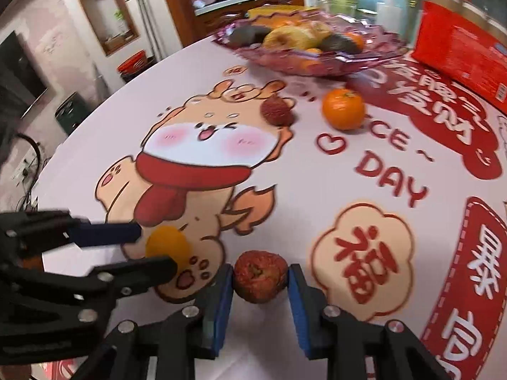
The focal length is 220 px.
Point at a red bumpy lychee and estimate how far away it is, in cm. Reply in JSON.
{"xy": [259, 276], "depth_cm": 11.0}
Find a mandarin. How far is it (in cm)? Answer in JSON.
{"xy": [343, 108], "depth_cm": 17.2}
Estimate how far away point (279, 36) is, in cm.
21.1
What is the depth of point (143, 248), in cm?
16.8
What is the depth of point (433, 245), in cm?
13.2
